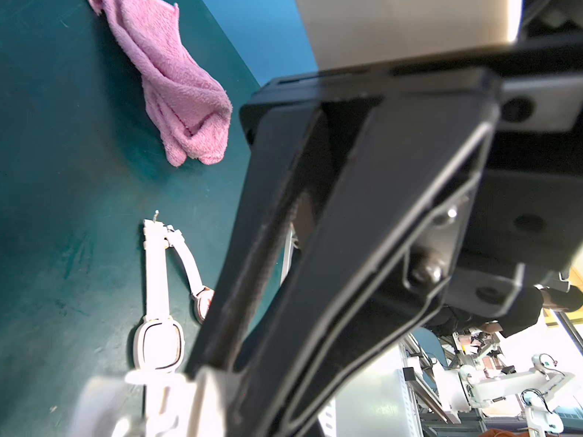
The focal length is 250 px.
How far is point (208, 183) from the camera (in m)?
0.272
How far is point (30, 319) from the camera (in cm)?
12.8
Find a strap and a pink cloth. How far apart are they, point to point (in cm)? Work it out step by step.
Strap: at (156, 245), depth ≈ 19.5 cm
Pink cloth: at (188, 105), depth ≈ 21.7 cm
Difference across the image ≈ 11.5 cm
Depth difference = 21.7 - 19.5 = 2.2 cm
Straight-line distance = √(difference across the image² + depth difference²) = √(11.5² + 2.2²) = 11.7 cm
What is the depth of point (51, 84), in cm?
17.5
